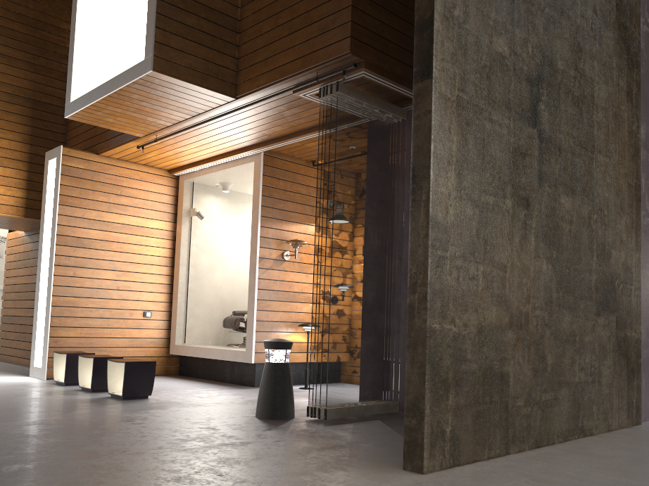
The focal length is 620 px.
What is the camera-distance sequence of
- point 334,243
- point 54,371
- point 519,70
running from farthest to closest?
point 54,371 > point 334,243 > point 519,70

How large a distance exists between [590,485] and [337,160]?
3300 millimetres

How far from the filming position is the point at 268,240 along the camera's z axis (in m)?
8.06

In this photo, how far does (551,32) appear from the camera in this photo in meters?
4.90

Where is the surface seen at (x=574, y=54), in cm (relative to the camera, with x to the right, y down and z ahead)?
(204, -154, 516)

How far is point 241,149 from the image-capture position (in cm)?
812

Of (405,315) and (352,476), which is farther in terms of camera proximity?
(405,315)

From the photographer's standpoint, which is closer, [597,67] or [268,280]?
[597,67]

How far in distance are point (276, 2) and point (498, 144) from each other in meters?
2.90

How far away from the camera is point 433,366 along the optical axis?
360 cm

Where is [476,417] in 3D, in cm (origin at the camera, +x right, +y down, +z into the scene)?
(96, 110, 387)

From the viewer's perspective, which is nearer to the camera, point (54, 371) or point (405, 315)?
point (405, 315)

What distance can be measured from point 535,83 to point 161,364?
6654 mm

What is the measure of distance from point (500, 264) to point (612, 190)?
6.71 ft

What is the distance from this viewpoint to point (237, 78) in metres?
6.38

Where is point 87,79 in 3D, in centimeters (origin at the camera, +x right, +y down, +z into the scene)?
(-270, -185, 725)

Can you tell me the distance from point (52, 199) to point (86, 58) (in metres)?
2.13

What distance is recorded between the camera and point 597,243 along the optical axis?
5275 millimetres

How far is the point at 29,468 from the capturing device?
3.32 m

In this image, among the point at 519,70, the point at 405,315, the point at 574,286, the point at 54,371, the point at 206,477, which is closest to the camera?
the point at 206,477

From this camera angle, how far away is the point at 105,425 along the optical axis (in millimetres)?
4767

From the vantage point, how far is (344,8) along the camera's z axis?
210 inches

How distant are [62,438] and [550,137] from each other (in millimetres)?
4149
